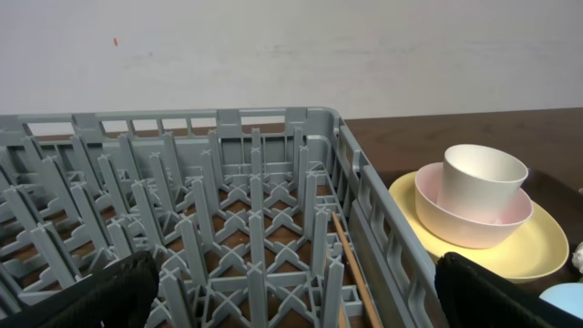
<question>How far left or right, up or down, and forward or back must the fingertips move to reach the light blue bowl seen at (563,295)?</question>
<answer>Approximately 20.7 cm right, 11.7 cm down and 8.8 cm forward.</answer>
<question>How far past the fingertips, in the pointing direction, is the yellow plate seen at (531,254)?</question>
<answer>The yellow plate is 16.0 cm ahead.</answer>
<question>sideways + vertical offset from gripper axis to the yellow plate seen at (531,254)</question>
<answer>To center the yellow plate seen at (531,254) on the tool axis, the gripper moves 24.5 cm right and 14.4 cm down.</answer>
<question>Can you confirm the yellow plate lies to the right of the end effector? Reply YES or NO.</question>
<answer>YES.</answer>
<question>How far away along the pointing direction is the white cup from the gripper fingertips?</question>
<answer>Looks like 17.4 cm.</answer>
